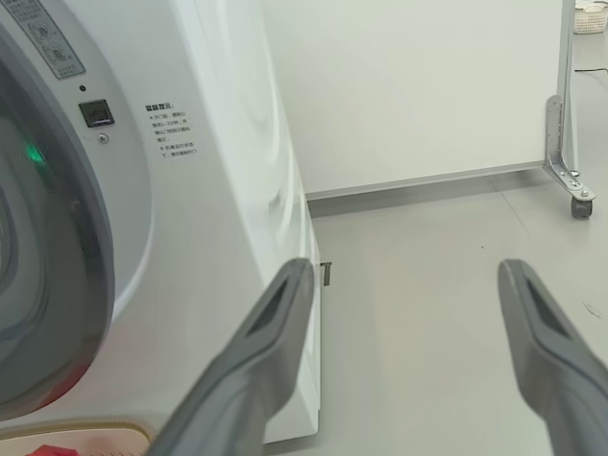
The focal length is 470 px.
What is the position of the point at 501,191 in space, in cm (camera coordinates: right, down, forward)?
(45.8, -8.8, 105.3)

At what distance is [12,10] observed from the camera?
38.3 cm

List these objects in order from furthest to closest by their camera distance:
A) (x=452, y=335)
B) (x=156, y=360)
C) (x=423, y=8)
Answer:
(x=423, y=8) > (x=452, y=335) > (x=156, y=360)

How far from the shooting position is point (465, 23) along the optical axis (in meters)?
0.884

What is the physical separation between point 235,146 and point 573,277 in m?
0.610

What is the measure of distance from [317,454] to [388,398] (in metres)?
0.119

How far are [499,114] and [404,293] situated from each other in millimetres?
447

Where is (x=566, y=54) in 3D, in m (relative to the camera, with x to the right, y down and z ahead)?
(0.518, -0.349, 0.892)

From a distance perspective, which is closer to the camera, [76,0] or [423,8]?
[76,0]

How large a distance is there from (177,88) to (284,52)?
59.6 centimetres

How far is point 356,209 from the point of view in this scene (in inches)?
44.55

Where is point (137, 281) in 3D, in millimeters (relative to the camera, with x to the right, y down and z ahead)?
(-153, 51, 471)

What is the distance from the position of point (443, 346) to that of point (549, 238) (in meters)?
0.349

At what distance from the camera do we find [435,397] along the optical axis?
59.8cm

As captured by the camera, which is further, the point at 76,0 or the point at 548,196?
the point at 548,196

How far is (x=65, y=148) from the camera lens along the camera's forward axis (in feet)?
1.189

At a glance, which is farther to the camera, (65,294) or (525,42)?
(525,42)

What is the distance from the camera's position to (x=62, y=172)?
14.36 inches

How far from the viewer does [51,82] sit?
0.409 meters

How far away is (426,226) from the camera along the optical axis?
995 millimetres

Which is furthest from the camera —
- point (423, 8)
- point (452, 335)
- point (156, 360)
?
point (423, 8)

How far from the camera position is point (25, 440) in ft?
1.783

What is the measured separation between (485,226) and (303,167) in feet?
1.331
